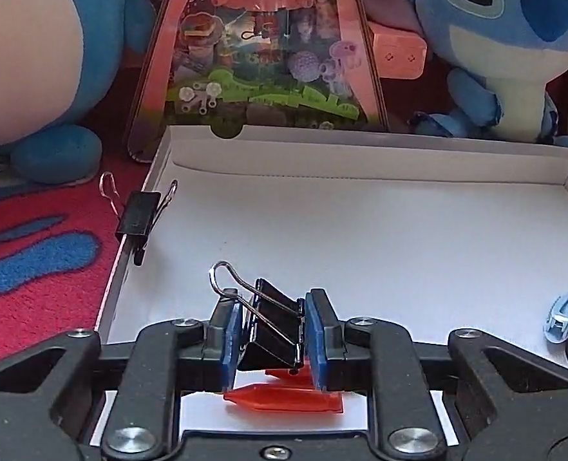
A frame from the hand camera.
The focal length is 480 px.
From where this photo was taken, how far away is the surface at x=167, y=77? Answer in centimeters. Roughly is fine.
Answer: 29 centimeters
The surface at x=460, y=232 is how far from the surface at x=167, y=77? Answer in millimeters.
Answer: 206 millimeters
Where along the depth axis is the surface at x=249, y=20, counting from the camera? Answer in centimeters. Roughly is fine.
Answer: 28 centimeters
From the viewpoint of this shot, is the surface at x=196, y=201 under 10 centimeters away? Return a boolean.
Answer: False
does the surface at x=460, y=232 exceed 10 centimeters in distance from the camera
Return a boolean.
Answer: True
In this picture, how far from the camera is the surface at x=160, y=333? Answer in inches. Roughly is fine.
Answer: 4 inches
